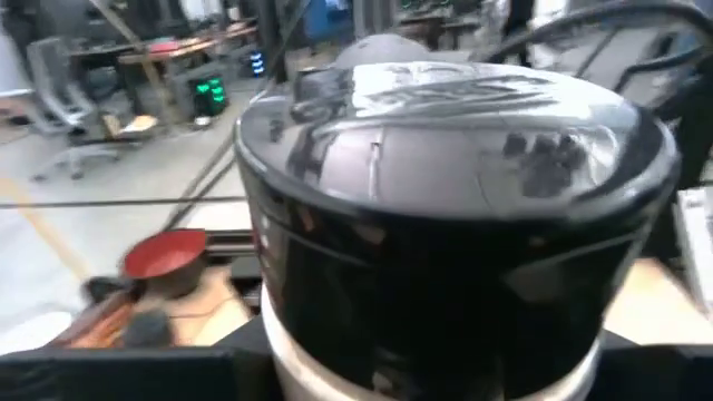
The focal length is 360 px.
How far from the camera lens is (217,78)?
440.5 cm

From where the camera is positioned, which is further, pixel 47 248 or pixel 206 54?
pixel 206 54

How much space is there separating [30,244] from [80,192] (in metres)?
0.722

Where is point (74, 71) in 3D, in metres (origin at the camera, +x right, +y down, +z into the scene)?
(-2.609, -1.210, 3.262)

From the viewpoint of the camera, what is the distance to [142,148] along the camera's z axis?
12.319 ft

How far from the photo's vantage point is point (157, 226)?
238.0cm

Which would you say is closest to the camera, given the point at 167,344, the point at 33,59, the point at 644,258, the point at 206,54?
the point at 167,344

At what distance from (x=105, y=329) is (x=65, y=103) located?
382.2cm

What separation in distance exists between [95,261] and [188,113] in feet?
8.278

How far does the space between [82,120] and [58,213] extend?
989 mm

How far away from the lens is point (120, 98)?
147.03 inches

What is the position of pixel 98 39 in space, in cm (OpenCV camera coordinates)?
(-256.4, -161.8, 350.5)

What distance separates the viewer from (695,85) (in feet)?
1.245

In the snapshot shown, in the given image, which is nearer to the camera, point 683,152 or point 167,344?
point 167,344

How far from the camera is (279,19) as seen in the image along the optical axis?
84.0 centimetres

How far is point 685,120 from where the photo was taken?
1.310 feet

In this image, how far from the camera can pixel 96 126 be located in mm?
3685
